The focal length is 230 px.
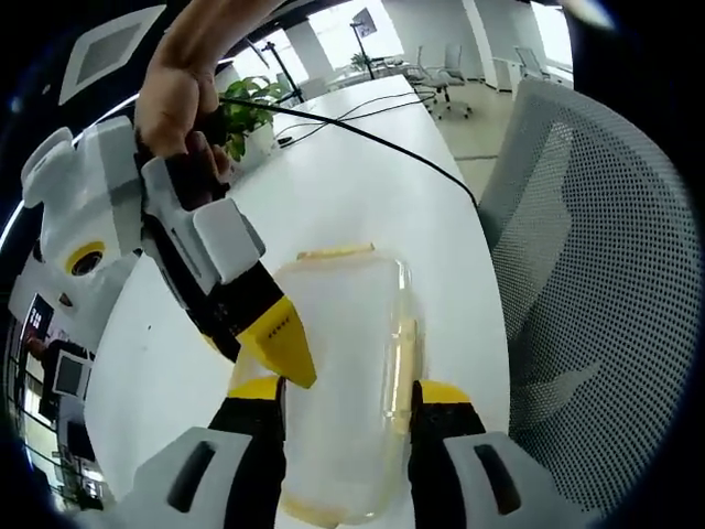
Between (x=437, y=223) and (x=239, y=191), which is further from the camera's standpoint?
(x=239, y=191)

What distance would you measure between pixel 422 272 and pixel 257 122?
0.670m

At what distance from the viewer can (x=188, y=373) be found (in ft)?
0.794

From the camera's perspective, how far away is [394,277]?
0.749 ft

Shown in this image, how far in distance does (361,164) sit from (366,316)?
0.301 metres

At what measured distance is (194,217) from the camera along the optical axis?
67mm

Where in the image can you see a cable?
(375,138)

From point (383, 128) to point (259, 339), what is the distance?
0.567 meters

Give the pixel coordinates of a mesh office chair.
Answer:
(600, 254)

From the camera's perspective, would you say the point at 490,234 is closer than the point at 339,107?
Yes

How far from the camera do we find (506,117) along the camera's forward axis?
75.13 inches

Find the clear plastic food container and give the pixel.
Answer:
(347, 364)

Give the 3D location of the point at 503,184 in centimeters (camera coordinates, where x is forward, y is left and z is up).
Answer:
(19.3, -16.1, 9.1)

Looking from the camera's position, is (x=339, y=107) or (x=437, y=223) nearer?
(x=437, y=223)

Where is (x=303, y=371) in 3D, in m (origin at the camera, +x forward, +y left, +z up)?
(0.103, 0.022, -0.048)

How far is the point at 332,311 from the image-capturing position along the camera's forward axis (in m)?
0.229

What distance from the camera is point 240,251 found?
0.079m

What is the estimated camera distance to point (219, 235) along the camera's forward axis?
7.4cm

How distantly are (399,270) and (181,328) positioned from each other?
1.144 feet

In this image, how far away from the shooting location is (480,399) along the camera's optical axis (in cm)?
13.4
